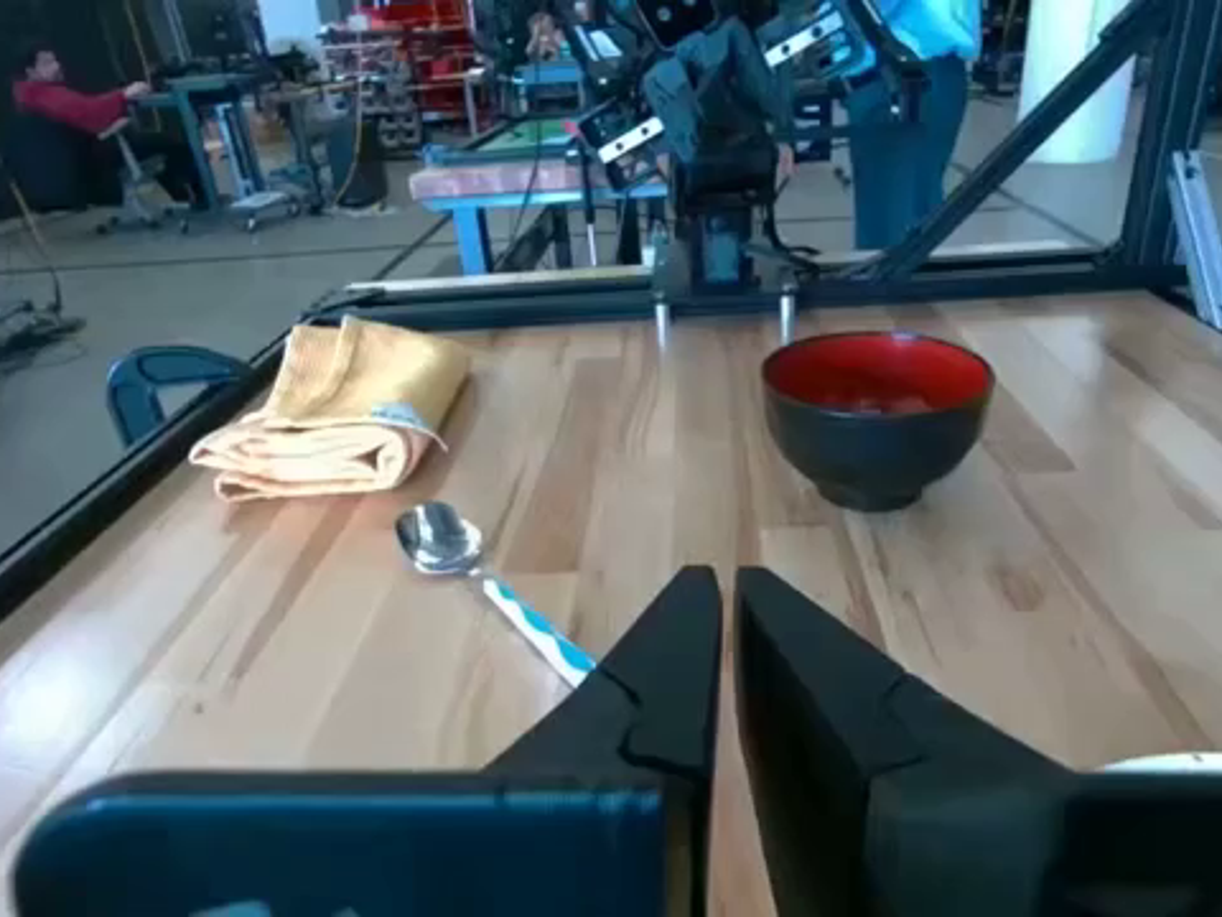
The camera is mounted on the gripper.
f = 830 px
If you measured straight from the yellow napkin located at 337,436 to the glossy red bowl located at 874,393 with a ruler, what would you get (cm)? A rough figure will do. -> 30 centimetres
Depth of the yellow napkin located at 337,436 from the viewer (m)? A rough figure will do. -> 0.46 metres
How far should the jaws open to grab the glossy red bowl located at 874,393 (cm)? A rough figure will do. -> 10 centimetres
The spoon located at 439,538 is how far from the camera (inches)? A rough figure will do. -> 16 inches
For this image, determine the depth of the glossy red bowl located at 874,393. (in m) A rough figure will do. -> 0.46 metres
